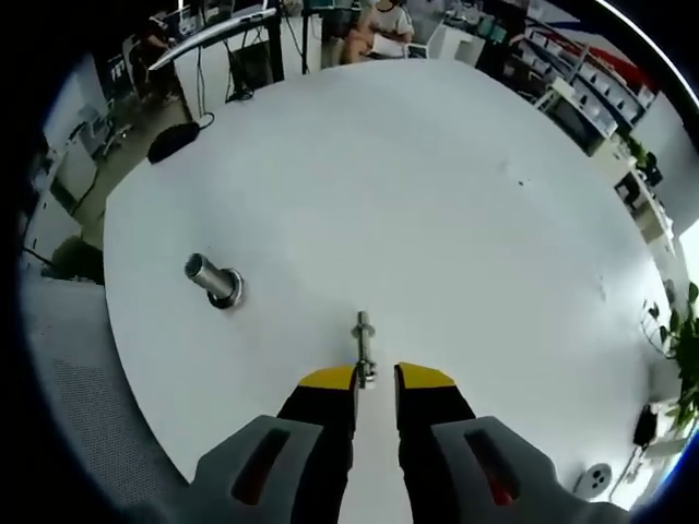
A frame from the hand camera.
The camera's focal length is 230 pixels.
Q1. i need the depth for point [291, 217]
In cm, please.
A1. Approx. 21.6 cm.

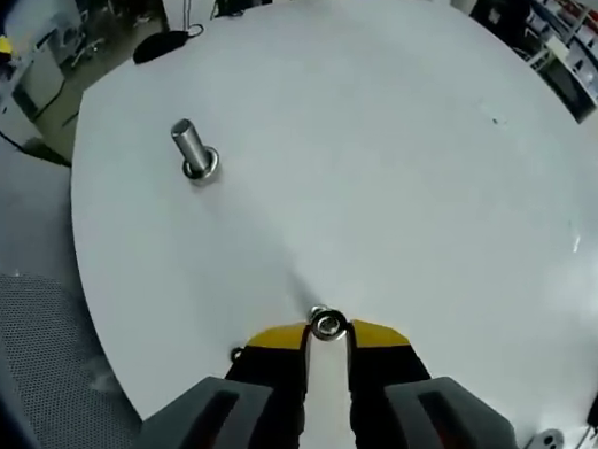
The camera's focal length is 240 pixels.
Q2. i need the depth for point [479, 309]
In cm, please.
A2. Approx. 17.6 cm.

